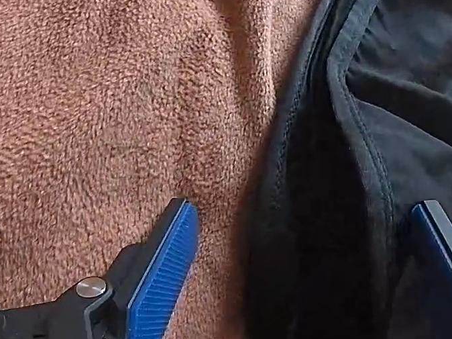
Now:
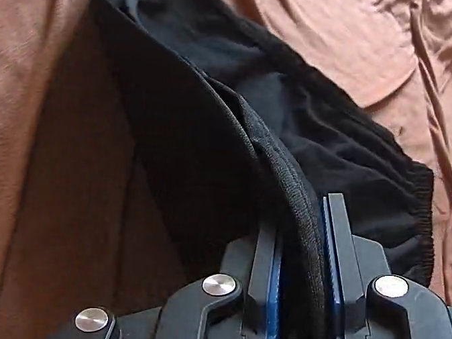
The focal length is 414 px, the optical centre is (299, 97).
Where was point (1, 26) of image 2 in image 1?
out of view
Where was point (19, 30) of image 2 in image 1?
out of view
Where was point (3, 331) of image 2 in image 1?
hidden
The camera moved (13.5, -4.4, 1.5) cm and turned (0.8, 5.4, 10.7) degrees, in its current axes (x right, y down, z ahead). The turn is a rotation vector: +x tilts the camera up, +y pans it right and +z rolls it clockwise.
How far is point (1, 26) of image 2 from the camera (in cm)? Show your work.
Same point in image 1: out of view, so can't triangulate
Depth by eye ≈ 18.1 cm
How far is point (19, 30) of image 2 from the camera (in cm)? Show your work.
Same point in image 1: out of view, so can't triangulate
Depth by eye ≈ 18.9 cm
